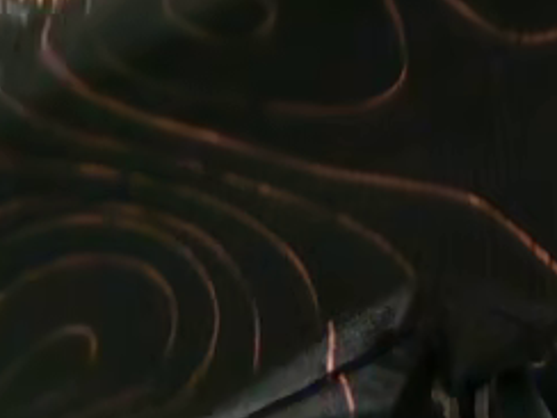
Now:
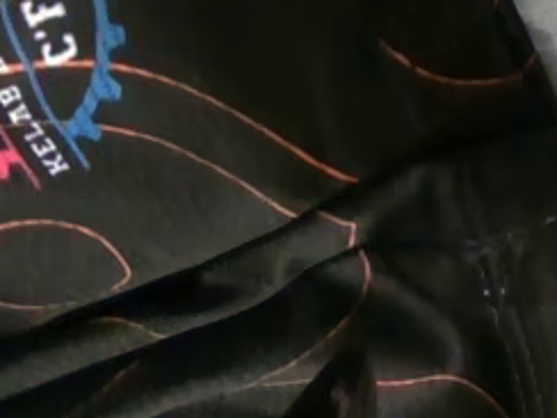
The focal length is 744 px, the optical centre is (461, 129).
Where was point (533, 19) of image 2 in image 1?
out of view
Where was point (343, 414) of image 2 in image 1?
on the gripper
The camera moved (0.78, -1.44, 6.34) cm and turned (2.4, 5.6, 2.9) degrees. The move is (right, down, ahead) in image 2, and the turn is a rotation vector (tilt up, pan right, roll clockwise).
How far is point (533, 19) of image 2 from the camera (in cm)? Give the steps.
Match in image 1: out of view, so can't triangulate
Depth ≈ 11.9 cm
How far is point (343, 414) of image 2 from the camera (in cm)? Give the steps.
Match in image 1: it moves with the camera, so can't triangulate
Depth ≈ 7.5 cm
